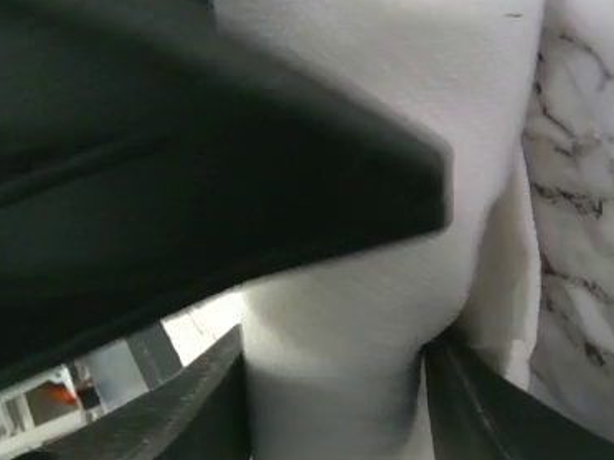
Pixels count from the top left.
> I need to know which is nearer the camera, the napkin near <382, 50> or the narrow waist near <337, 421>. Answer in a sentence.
From the camera's viewpoint, the closer of the napkin near <382, 50> and the narrow waist near <337, 421> is the napkin.
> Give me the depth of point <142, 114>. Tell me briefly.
From the lens, point <142, 114> is about 6.5 cm away.
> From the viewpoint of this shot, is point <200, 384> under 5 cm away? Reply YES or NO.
NO
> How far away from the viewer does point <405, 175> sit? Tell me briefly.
The scene depth at point <405, 175> is 7.4 cm.
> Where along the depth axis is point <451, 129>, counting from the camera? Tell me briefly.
The scene depth at point <451, 129> is 9.6 cm.
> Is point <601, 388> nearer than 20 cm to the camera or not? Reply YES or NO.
YES
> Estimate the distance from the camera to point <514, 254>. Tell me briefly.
The photo places point <514, 254> at a depth of 11.1 cm.
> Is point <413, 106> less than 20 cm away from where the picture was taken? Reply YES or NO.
YES
